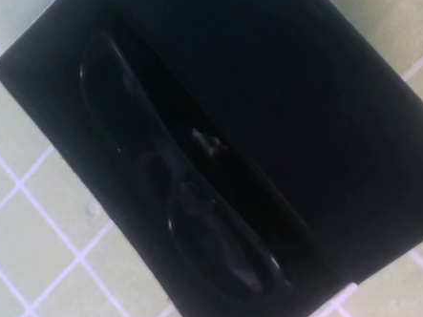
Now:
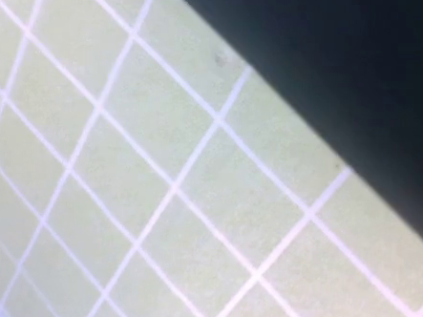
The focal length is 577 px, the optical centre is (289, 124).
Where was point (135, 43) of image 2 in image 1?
[19, 191]
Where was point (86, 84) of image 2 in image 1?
out of view
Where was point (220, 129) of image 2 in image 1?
[79, 265]
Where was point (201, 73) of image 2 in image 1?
[72, 221]
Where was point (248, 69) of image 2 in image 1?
[111, 222]
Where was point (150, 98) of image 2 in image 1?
[23, 235]
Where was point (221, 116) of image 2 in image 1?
[82, 255]
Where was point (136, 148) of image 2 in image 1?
[0, 274]
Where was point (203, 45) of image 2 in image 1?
[78, 200]
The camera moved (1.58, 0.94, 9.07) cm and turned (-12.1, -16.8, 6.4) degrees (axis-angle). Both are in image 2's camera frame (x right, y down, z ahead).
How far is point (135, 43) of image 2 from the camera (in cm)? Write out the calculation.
In image 1: (19, 191)
Lens distortion: small
Corrected for the turn = (19, 191) rotated by (12.1, 16.8, -6.4) degrees = (208, 86)
Disparity in x = 208 − 135 = 73 px
Pixels from centre = 208 − 289 = -81 px
Depth = (focal length × move right − pixels from centre × move ahead) / disparity = (577 × 1.58 − (-81) × 9.07) / 73 = (911.66 − (-734.67)) / 73 = 1646.33 / 73 = 22.6 cm
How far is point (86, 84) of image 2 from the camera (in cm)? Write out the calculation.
In image 1: out of view, so can't triangulate
Estimated depth ≈ 23.8 cm
